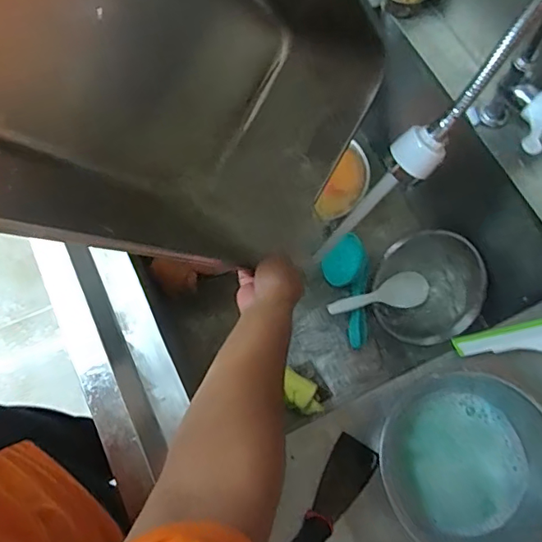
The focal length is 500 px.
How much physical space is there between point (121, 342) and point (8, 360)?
3.309ft

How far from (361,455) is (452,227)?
464mm

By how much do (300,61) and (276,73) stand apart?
0.117 ft

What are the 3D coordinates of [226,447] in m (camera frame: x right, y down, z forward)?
(-0.034, 0.136, 0.384)

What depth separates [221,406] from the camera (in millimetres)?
433

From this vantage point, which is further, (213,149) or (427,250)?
(427,250)

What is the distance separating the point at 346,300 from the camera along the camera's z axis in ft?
2.94

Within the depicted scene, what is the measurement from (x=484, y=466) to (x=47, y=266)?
1346 mm

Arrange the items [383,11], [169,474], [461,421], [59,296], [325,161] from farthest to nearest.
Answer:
[59,296]
[383,11]
[325,161]
[461,421]
[169,474]

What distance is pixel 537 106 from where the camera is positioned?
629 millimetres

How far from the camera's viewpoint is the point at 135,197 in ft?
1.93

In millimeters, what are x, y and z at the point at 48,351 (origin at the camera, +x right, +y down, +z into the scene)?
(-636, 231, 1426)

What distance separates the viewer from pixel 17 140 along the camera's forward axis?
0.45 m

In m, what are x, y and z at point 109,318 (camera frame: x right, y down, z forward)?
(-0.193, 0.056, 0.596)

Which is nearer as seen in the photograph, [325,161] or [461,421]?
[461,421]

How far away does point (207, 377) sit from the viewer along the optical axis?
1.569 feet

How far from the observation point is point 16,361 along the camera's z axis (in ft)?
4.63

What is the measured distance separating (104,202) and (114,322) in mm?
142

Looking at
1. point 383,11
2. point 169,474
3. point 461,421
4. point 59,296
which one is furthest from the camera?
point 59,296

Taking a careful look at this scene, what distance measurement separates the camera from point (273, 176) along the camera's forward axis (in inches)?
25.58

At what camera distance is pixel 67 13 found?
565 mm

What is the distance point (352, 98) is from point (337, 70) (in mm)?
47
